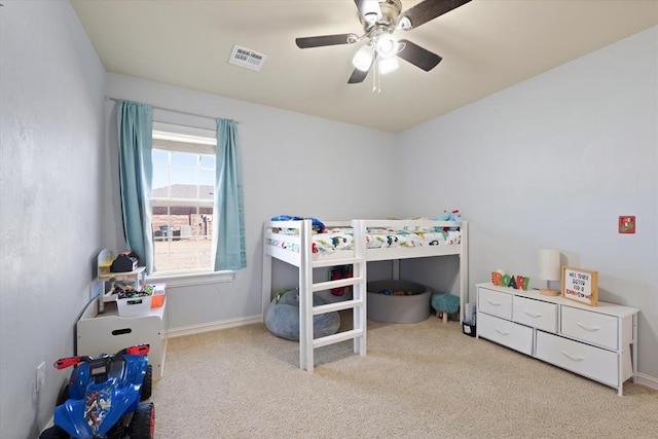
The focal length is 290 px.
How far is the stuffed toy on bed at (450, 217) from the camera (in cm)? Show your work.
Endpoints: (437, 219), (461, 219)
Actual size ≈ 27.2 cm
Size in pixels = 461 - 437 = 24 px
Distance = focal length × actual size / size in pixels = 290 × 27.2 / 24 = 328.7 cm
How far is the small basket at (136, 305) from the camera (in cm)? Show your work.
Endpoints: (117, 308), (151, 305)
Actual size ≈ 23.4 cm
Size in pixels = √((151 - 117)² + (308 - 305)²) = 34 px
Distance = focal length × actual size / size in pixels = 290 × 23.4 / 34 = 199.6 cm
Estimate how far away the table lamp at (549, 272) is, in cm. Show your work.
Endpoints: (549, 248), (549, 295)
Actual size ≈ 39.0 cm
Size in pixels = 295 - 248 = 47 px
Distance = focal length × actual size / size in pixels = 290 × 39.0 / 47 = 240.6 cm
